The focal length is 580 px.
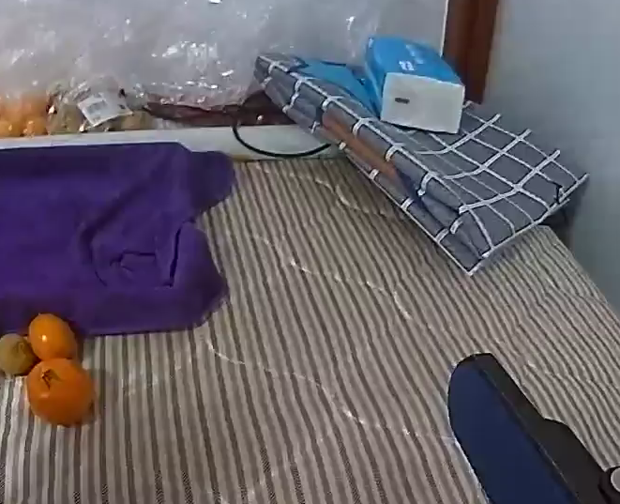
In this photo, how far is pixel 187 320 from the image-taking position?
0.402 metres

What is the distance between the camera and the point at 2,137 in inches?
21.51

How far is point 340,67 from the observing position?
2.266ft

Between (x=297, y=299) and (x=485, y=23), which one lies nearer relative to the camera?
(x=297, y=299)

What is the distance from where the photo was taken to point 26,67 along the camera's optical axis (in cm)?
59.4

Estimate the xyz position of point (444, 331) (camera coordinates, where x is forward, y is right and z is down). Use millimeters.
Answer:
(437, 104, 62)

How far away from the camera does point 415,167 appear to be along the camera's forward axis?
1.613ft

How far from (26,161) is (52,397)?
0.291m

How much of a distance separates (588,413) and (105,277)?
38.1 cm

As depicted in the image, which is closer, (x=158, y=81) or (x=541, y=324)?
(x=541, y=324)

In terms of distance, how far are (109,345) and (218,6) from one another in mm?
407

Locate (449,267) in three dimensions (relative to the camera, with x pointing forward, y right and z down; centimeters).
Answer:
(49.2, 12.1, 1.5)

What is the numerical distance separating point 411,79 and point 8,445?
488mm

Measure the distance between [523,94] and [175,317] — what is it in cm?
53.4

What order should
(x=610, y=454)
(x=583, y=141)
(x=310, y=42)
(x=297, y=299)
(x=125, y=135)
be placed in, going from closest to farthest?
(x=610, y=454) → (x=297, y=299) → (x=125, y=135) → (x=583, y=141) → (x=310, y=42)

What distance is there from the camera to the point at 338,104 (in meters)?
0.537

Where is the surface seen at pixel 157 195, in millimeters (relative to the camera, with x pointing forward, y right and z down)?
(507, -138, -50)

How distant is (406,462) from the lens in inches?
13.49

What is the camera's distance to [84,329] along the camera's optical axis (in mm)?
385

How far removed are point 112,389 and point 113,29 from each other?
435 millimetres

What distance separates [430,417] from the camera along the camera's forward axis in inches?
14.55

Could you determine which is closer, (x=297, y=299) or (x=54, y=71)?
(x=297, y=299)

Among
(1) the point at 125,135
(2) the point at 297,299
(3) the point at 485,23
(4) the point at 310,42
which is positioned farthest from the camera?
(3) the point at 485,23
